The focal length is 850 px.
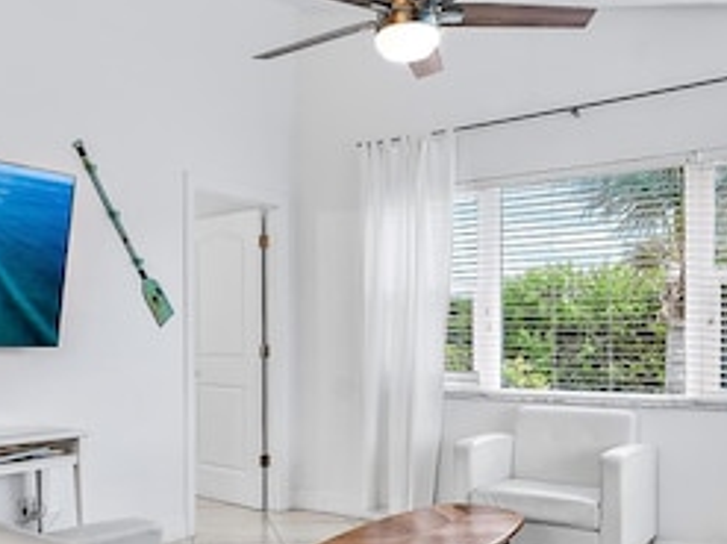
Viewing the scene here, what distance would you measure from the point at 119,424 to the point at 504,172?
260 cm

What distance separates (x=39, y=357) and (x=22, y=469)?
0.71 metres

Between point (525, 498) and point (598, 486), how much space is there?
459 mm

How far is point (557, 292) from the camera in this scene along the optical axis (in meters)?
4.98

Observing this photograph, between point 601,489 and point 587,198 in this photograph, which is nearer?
point 601,489

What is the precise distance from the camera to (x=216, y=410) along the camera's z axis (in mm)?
5777

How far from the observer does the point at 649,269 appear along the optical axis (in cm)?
474

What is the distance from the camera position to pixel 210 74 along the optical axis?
5012 millimetres

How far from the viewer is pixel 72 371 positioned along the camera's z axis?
13.3ft

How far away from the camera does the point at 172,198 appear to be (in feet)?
15.3

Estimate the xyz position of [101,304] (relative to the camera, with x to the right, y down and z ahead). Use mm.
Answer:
(-1365, 172, 4232)

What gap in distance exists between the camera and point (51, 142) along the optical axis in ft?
13.1

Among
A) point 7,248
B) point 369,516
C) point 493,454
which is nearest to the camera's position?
point 7,248

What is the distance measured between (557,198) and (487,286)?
2.06 ft

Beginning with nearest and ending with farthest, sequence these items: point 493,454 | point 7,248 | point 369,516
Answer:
1. point 7,248
2. point 493,454
3. point 369,516

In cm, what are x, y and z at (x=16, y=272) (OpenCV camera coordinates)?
(-160, 0, 370)

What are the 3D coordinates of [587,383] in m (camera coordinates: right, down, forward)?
(1.19, 0.63, 4.86)

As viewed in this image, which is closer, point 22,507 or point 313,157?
point 22,507

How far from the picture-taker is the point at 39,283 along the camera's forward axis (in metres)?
3.81

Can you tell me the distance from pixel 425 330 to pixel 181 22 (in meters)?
2.25

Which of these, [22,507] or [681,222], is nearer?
[22,507]

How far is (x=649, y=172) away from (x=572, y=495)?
5.80 feet

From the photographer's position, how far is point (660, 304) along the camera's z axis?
4.69 metres
